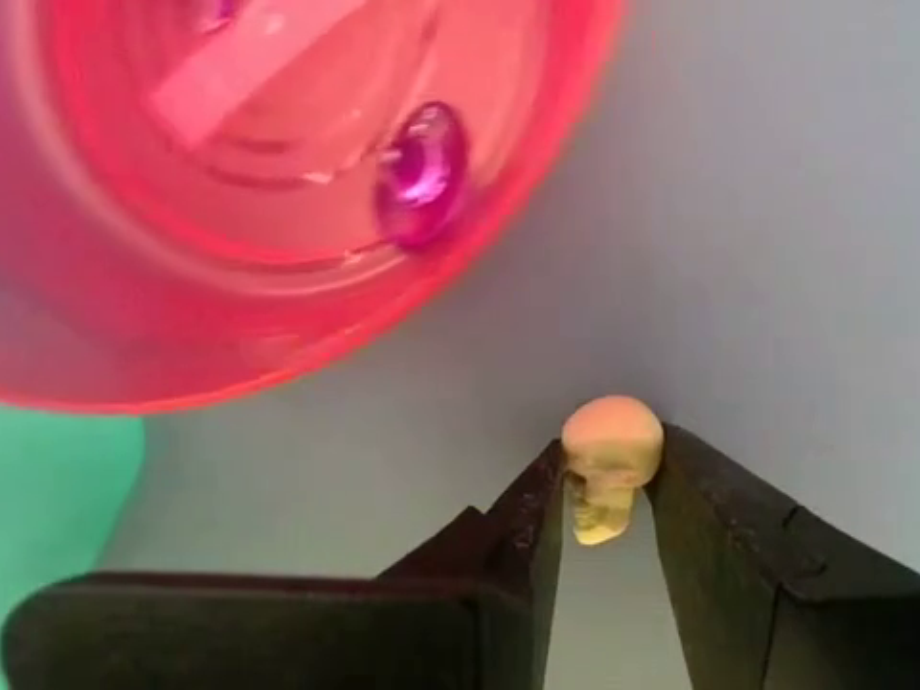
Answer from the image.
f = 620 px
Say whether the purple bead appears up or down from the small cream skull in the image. Up.
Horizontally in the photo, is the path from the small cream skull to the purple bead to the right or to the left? Left.
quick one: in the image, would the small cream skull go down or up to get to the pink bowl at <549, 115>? Up.
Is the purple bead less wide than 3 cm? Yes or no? Yes.
